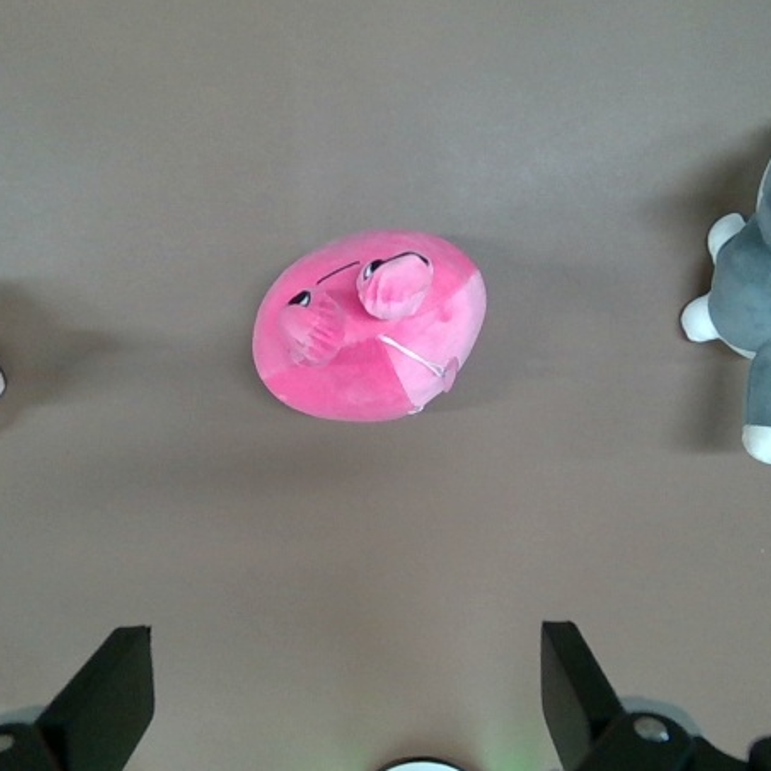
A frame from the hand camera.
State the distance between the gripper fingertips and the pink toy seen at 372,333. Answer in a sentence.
The gap between the jaw tips and the pink toy seen at 372,333 is about 309 mm.

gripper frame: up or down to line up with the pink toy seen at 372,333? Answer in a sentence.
In the end effector's frame, the vertical direction toward the pink toy seen at 372,333 is up.

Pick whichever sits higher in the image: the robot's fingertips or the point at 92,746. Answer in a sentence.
In the image, the robot's fingertips appear higher than the point at 92,746.

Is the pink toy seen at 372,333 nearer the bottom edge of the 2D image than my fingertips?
No.

